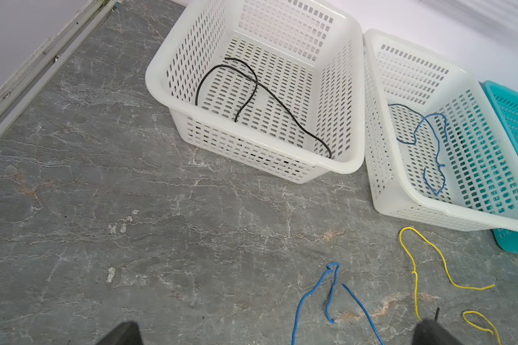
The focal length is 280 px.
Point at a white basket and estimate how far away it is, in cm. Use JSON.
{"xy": [251, 18], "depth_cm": 52.1}
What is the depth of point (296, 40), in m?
0.539
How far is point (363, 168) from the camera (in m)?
0.483
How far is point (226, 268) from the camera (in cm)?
32.7
